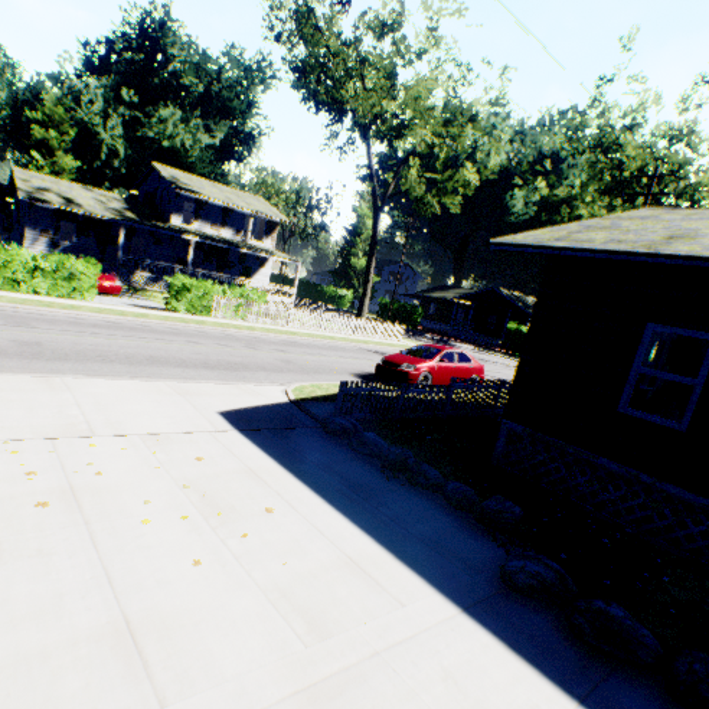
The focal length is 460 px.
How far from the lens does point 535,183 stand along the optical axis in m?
67.5

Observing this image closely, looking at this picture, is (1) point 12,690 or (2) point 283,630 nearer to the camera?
(1) point 12,690

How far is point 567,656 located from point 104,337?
14.4 m

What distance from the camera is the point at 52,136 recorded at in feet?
148

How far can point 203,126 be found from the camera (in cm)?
5282

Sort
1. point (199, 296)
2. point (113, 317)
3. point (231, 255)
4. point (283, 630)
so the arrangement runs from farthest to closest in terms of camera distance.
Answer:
point (231, 255)
point (199, 296)
point (113, 317)
point (283, 630)

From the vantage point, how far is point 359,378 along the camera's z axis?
16997 mm

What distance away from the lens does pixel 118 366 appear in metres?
11.3

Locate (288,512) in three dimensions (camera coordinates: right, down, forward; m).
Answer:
(-0.90, 2.15, 6.09)

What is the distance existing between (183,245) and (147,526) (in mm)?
38729

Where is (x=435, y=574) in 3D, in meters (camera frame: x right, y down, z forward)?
(0.97, 2.65, 5.42)

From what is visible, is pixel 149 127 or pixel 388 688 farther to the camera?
pixel 149 127

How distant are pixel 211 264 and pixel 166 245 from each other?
4.21 meters

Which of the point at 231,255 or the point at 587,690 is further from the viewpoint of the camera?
the point at 231,255

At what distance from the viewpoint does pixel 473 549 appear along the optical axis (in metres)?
6.21

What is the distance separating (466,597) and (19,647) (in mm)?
4246

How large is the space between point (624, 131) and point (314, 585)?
55.4m

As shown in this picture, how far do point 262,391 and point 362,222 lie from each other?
2415 inches

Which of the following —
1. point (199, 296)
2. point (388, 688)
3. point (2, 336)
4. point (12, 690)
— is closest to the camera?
point (12, 690)

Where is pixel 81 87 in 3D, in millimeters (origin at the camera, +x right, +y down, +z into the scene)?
(-29813, -28848, 50859)

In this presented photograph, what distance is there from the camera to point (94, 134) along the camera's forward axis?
4982 cm

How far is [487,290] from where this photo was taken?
55989 millimetres

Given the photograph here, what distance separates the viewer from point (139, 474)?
6.18 meters
